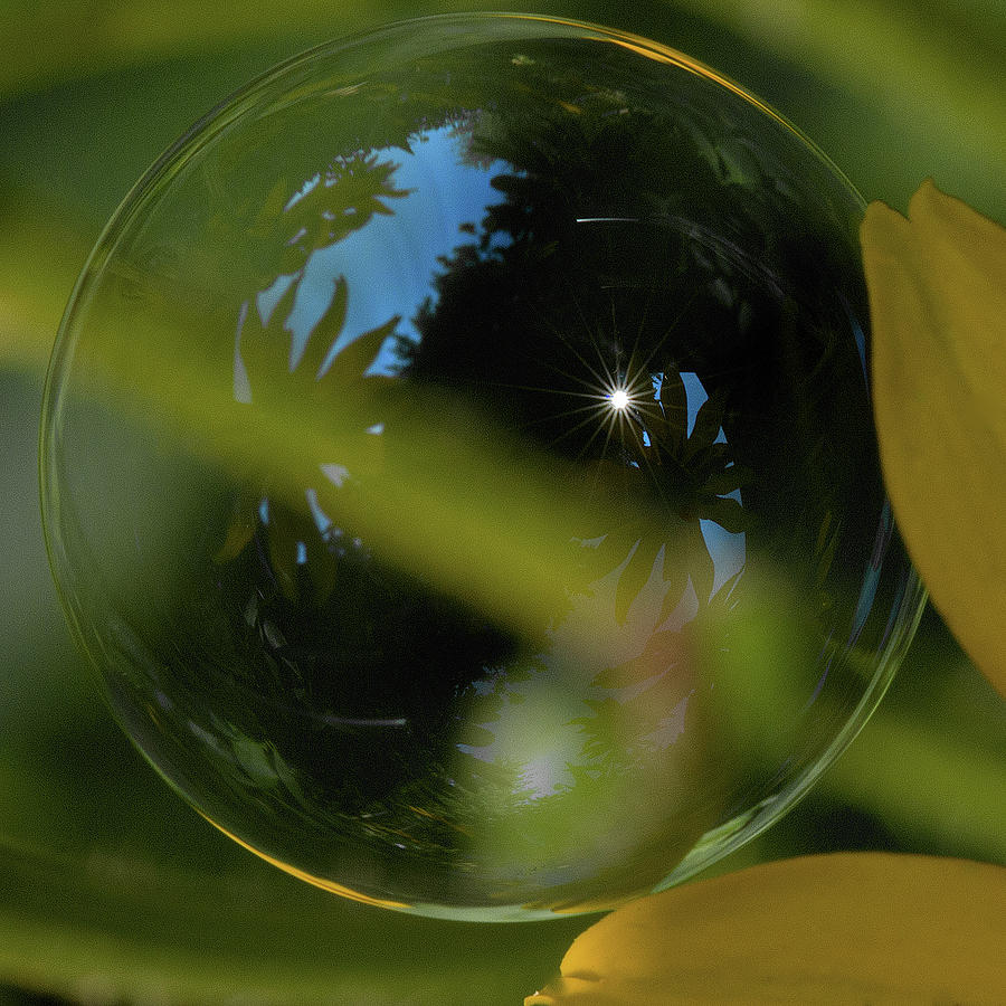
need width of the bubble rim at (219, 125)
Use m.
0.040 m, roughly.

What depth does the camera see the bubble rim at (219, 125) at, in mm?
Estimated at 69 mm.

